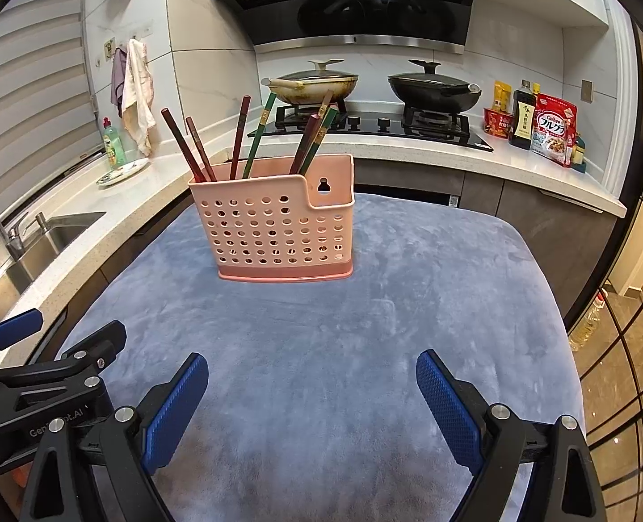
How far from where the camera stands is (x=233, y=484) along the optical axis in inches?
6.55

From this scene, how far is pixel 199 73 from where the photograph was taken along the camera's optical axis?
71.5 centimetres

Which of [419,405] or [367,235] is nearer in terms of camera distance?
[419,405]

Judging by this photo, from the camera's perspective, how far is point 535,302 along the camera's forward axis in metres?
0.30

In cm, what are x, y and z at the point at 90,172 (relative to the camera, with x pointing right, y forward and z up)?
(-88.4, 75.3, 36.6)

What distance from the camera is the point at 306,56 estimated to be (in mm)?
991

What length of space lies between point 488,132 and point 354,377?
1.10 m

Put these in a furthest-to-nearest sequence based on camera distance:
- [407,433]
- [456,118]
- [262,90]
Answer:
[262,90]
[456,118]
[407,433]

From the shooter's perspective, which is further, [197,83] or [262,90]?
[262,90]

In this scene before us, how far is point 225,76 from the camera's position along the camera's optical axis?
85.9cm

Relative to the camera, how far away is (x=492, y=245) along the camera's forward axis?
0.40m

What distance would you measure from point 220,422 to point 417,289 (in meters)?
0.27

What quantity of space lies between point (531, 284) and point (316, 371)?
1.105ft

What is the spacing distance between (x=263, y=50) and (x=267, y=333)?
4.096 ft

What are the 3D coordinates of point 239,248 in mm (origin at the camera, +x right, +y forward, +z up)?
(-101, 332, 16)

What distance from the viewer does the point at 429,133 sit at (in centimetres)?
75.3

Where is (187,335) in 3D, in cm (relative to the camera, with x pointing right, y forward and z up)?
(-15.9, 29.1, -8.6)

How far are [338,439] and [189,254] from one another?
1.173 ft

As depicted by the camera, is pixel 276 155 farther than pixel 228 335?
Yes

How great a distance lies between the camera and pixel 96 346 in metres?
0.10

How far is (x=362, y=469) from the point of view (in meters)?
0.18

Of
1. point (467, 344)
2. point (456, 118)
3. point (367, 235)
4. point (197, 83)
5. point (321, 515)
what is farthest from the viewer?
point (456, 118)

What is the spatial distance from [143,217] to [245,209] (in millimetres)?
346
